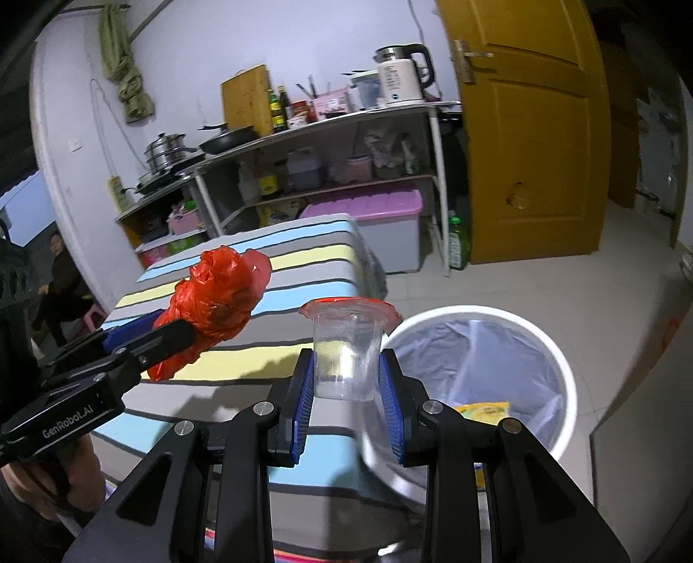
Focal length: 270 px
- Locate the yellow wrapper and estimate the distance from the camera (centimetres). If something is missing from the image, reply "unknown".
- (480, 409), 30 centimetres
